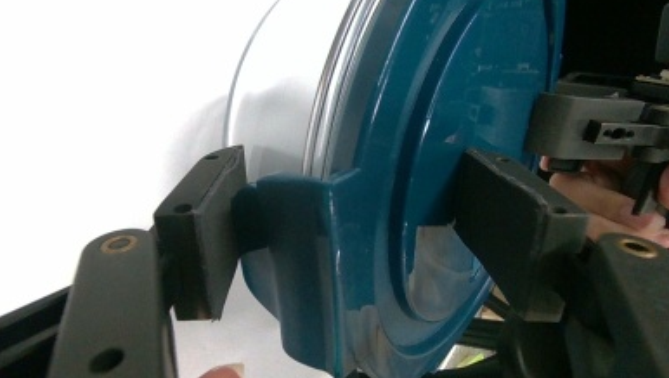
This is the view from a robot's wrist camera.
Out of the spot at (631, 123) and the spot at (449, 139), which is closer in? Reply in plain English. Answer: Between the spot at (631, 123) and the spot at (449, 139), the one closer to the camera is the spot at (449, 139).
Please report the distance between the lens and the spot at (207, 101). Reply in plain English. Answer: Along the camera's viewing axis, the spot at (207, 101) is 6.2 in out.
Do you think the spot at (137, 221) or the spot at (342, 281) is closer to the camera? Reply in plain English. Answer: For the spot at (137, 221) versus the spot at (342, 281), closer to the camera is the spot at (342, 281).
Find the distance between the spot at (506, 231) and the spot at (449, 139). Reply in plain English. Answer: The straight-line distance between the spot at (506, 231) and the spot at (449, 139) is 1.1 in.
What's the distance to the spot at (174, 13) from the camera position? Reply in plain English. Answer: The photo places the spot at (174, 13) at a depth of 6.0 in.
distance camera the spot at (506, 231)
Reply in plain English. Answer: Along the camera's viewing axis, the spot at (506, 231) is 3.5 in out.
